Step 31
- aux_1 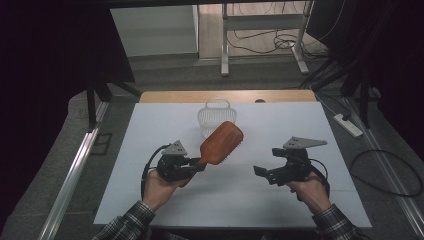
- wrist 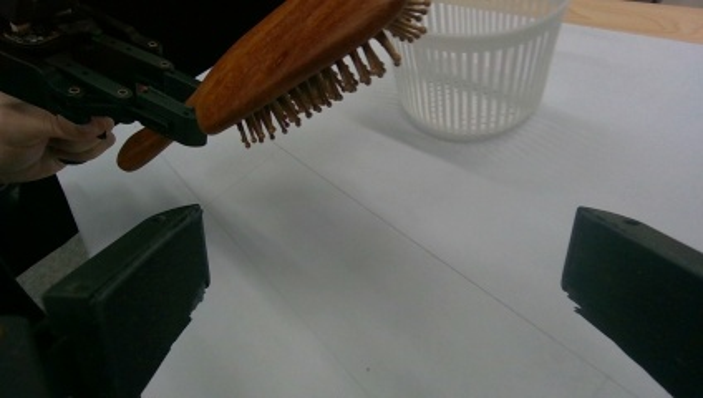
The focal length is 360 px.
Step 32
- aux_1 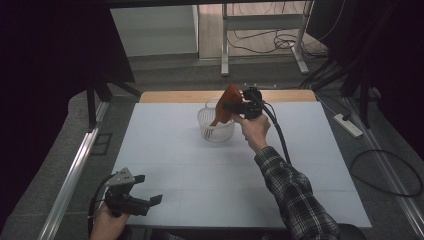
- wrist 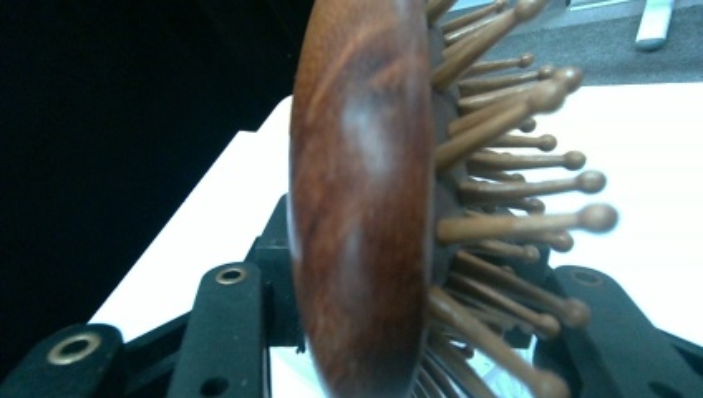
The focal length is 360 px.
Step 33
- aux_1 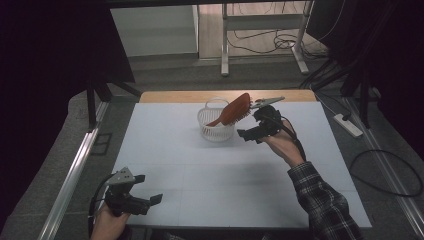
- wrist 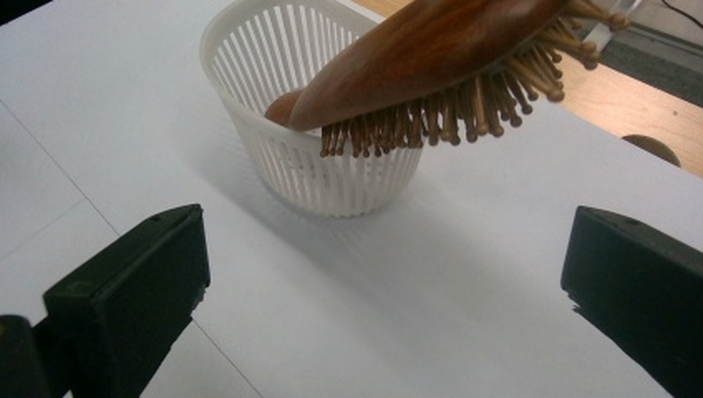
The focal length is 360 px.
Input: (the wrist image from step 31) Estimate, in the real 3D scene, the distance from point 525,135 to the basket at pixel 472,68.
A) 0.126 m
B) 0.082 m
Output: B) 0.082 m
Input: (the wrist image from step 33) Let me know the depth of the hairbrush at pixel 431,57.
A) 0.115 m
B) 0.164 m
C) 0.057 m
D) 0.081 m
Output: D) 0.081 m
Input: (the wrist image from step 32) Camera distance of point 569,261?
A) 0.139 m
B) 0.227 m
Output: B) 0.227 m
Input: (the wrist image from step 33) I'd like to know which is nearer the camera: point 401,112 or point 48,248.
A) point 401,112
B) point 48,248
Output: A) point 401,112
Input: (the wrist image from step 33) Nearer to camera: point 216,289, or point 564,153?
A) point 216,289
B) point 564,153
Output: A) point 216,289
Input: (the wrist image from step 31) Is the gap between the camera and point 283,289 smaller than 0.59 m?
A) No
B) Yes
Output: B) Yes
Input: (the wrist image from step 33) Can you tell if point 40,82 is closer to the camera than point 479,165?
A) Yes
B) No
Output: B) No
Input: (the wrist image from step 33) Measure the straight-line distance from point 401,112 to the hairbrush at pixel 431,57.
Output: 0.029 m
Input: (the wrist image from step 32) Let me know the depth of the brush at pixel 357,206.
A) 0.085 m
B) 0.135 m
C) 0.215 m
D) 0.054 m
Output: D) 0.054 m
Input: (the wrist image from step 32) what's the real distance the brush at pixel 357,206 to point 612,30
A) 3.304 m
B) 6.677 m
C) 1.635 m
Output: C) 1.635 m
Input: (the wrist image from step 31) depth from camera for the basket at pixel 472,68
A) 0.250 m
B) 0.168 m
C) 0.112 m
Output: A) 0.250 m
